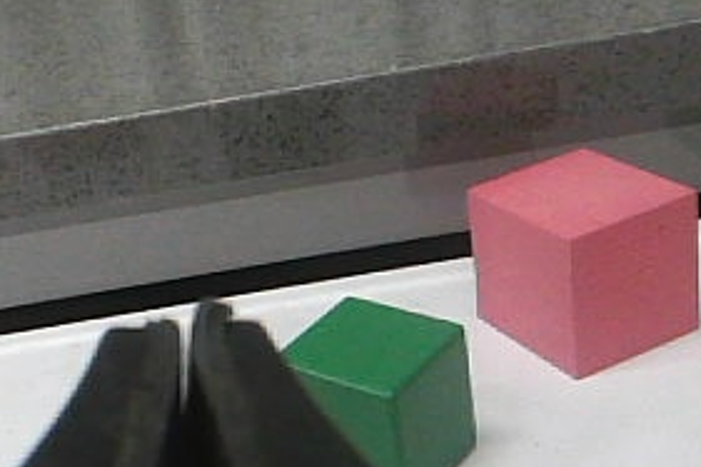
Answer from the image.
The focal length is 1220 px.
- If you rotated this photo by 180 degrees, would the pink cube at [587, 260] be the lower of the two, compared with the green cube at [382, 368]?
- Yes.
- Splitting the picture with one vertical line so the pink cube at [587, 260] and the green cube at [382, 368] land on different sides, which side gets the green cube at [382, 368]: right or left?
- Left.
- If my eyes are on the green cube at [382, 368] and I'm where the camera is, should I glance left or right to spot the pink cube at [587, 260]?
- Right.
